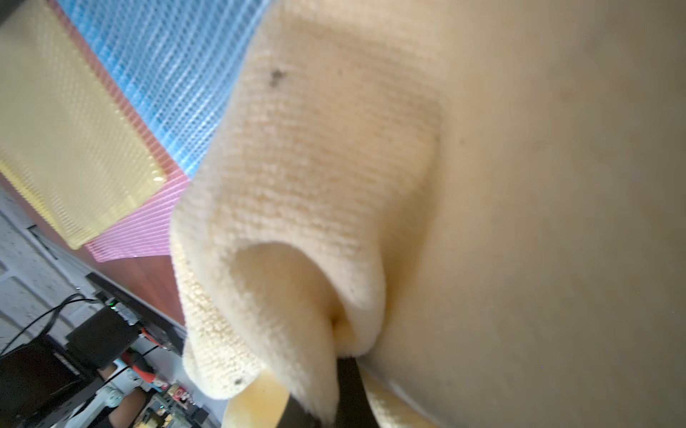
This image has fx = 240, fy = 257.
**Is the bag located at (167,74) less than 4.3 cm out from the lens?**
no

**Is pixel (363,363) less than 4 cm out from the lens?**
no

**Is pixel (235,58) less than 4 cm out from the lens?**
no

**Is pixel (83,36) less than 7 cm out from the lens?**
no

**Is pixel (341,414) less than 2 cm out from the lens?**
no

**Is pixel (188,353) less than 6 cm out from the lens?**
no

